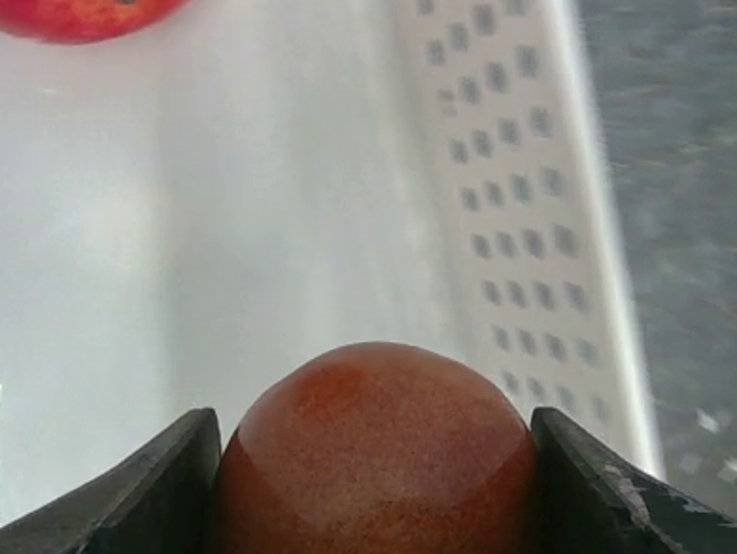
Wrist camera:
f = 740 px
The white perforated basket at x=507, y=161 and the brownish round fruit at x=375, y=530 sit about 12.3 centimeters from each other.
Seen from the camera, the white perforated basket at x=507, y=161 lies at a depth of 20.1 centimeters.
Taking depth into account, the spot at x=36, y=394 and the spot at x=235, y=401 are 5.8 centimeters apart.
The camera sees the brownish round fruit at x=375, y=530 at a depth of 10.5 centimeters.
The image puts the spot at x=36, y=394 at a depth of 21.6 centimeters.
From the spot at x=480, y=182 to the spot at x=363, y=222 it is 4.4 centimeters.
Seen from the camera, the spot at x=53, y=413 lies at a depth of 21.7 centimeters.
